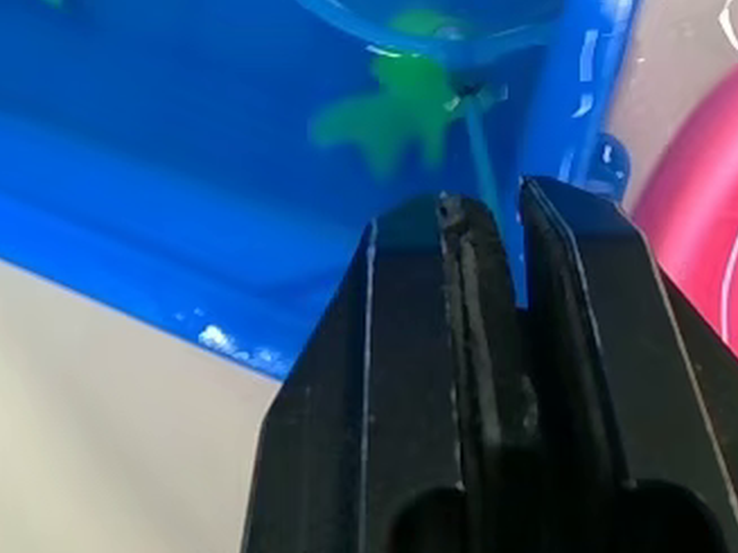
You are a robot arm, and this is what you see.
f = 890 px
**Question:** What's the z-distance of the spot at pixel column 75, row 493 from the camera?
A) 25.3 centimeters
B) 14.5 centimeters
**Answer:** A

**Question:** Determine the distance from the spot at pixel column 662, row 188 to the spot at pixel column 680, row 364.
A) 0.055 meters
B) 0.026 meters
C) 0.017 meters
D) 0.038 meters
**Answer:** A

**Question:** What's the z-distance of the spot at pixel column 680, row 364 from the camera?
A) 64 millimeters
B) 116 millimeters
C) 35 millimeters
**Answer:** A

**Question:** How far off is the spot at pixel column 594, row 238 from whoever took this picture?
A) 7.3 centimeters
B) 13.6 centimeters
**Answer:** A

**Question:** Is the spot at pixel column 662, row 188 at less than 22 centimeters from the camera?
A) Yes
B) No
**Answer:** A

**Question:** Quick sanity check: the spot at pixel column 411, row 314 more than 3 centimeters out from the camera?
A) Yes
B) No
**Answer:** A

